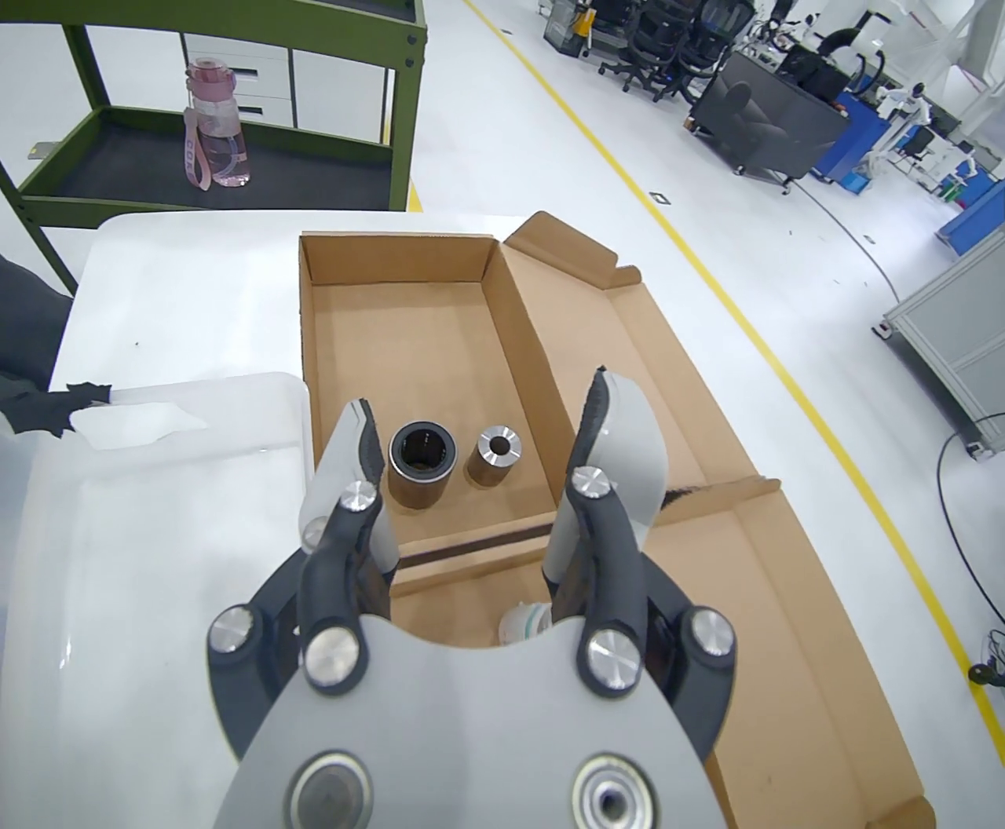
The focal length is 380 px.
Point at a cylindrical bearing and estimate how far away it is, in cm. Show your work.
Position in the image: (497, 450)
Opposite edges: (476, 442), (510, 469)
Apparent size = √((510 - 476)² + (469 - 442)²) = 43 px
True size ≈ 3.5 cm
Depth = focal length · true size / apparent size = 380 · 3.5 / 43 = 30.9 cm
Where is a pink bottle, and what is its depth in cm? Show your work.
Position in the image: (210, 82)
Opposite edges: (207, 58), (228, 186)
Apparent size = √((228 - 207)² + (186 - 58)²) = 130 px
True size ≈ 22.2 cm
Depth = focal length · true size / apparent size = 380 · 22.2 / 130 = 64.9 cm
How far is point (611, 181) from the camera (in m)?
2.124
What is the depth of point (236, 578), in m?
0.273
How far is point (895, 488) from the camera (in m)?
1.463
